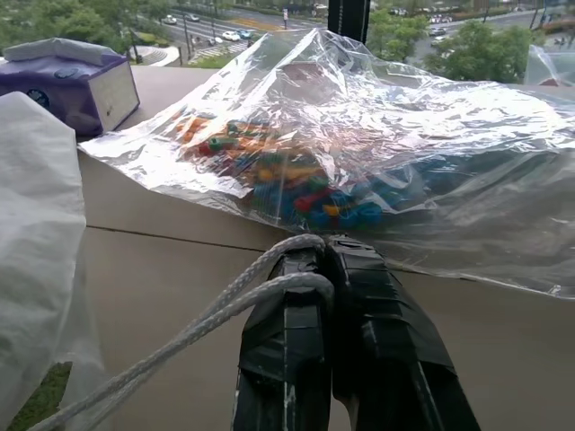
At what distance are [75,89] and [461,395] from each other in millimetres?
388

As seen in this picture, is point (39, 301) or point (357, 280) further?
point (39, 301)

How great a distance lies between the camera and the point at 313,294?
6.6cm

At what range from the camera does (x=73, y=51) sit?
390 mm

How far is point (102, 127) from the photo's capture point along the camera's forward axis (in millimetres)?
357

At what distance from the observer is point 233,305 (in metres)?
0.07

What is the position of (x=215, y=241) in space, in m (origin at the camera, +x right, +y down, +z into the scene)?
(-0.043, 0.016, 0.224)

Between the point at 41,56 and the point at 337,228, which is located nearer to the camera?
the point at 337,228

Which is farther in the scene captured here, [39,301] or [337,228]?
[337,228]

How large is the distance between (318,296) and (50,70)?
39.1cm

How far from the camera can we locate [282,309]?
6.3 centimetres

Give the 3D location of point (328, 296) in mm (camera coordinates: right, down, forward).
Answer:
(9, 16, 68)

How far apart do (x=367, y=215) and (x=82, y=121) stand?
1.000 ft

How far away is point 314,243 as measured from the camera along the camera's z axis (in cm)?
8.4

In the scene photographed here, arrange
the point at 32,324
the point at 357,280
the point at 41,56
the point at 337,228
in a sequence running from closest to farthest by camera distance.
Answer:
the point at 357,280 → the point at 32,324 → the point at 337,228 → the point at 41,56

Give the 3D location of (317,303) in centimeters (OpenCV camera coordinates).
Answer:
(0.6, 1.6, 6.4)

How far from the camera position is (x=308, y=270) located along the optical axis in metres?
0.07

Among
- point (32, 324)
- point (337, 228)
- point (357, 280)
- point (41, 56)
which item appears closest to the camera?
point (357, 280)

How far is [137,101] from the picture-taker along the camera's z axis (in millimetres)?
436

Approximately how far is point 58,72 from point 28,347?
0.33m

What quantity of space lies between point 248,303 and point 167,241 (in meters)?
0.17

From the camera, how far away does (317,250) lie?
0.08m

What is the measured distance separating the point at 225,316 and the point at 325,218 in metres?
0.15
